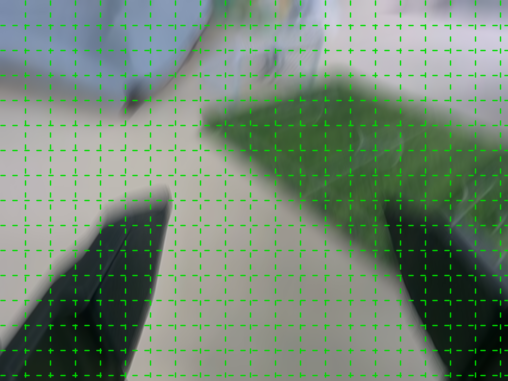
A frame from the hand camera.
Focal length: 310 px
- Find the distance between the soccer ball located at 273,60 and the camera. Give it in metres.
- 0.355 meters.
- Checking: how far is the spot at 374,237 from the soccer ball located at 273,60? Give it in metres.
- 0.260 meters.
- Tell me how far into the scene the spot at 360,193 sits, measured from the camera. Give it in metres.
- 0.196 meters.
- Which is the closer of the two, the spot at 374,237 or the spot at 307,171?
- The spot at 374,237.
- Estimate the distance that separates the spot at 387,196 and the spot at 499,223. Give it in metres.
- 0.065 meters.
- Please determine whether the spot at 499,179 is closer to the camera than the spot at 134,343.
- Nope.
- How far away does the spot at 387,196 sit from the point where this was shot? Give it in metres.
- 0.195 meters.
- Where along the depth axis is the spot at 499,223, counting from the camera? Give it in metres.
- 0.183 meters.
